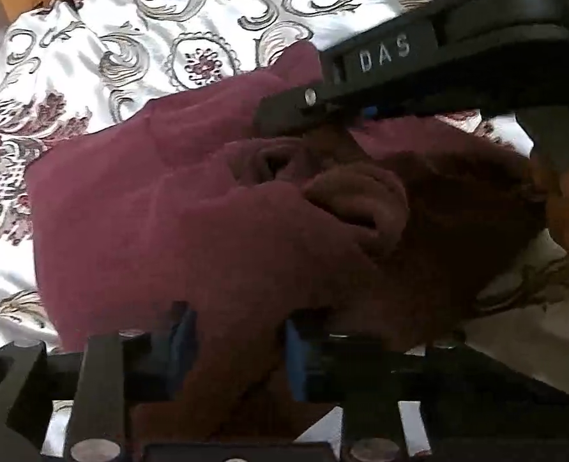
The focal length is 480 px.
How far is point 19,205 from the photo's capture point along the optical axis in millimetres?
326

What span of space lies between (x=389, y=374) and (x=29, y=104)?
0.399 meters

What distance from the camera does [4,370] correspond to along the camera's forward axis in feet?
0.266

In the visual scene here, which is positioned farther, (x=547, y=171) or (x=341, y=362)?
(x=547, y=171)

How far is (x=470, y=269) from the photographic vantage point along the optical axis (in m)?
0.201

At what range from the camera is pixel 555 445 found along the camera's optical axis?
0.193 feet

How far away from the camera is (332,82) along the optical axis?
152 millimetres

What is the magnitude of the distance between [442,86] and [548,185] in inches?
2.31

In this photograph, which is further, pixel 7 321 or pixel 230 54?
pixel 230 54

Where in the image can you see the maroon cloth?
(154, 224)

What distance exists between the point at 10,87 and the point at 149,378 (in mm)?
443

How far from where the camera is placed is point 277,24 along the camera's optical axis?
38.8 centimetres

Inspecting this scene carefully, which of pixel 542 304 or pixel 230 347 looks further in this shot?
pixel 542 304

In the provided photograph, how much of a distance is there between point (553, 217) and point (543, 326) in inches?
2.77

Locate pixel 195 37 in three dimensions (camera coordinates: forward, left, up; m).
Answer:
(0.405, 0.079, 0.176)

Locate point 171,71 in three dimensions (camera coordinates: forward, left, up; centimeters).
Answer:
(40.2, 10.0, 14.2)

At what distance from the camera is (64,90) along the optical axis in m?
0.380

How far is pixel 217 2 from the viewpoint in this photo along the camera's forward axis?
1.328 ft
